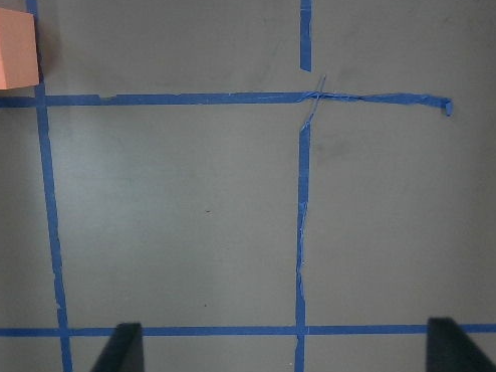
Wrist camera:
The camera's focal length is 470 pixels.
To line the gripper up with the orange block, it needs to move 20.6 cm to the left.
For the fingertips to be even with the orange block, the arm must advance 22.6 cm.
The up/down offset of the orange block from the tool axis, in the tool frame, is 14.1 cm up.
